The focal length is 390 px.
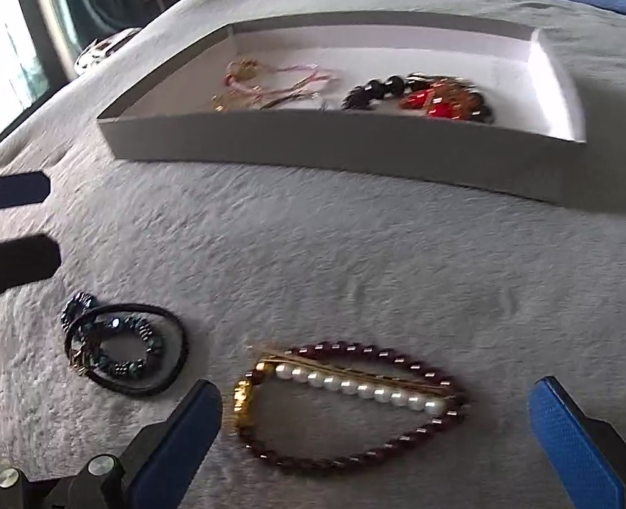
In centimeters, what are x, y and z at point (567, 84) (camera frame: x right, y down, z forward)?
(14.1, -10.2, 17.0)

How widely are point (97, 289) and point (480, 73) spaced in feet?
0.951

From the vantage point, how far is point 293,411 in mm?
118

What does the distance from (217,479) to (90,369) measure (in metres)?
0.072

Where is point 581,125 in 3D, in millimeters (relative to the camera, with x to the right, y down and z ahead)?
(119, -62, 137)

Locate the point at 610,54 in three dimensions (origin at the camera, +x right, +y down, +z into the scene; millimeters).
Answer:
(328, -243, 299)

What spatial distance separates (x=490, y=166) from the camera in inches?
6.15

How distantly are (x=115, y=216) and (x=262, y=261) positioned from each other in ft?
0.360

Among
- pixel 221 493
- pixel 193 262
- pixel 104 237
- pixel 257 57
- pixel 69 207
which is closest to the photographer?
pixel 221 493

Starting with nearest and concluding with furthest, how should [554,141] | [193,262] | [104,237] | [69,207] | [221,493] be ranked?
[221,493]
[554,141]
[193,262]
[104,237]
[69,207]

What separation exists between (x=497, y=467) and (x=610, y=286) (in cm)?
9.1

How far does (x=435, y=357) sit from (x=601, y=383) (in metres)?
0.062

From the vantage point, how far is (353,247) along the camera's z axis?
0.159m

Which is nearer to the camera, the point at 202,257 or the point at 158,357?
the point at 158,357

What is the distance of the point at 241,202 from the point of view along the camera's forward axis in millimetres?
191

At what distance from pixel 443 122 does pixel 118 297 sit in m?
0.165

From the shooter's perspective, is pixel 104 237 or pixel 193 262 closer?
pixel 193 262

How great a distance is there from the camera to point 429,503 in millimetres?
90

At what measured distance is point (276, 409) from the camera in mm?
119

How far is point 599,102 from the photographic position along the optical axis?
0.221m

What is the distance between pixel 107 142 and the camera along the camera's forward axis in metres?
0.237

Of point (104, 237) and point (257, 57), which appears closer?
point (104, 237)

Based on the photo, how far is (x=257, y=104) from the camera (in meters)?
0.257
